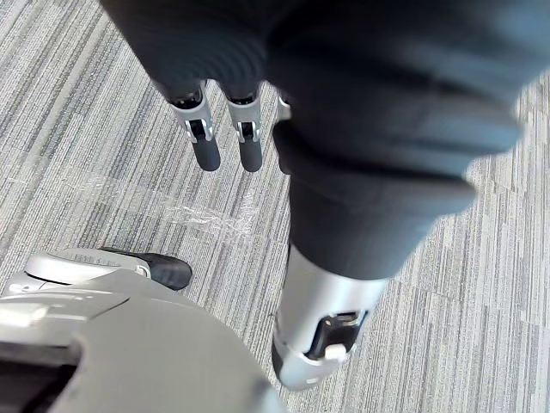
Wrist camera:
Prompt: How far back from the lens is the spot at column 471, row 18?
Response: About 36 mm

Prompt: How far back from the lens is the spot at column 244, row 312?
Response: About 582 mm

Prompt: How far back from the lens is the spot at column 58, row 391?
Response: About 92 mm

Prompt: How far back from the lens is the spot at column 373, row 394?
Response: About 666 mm

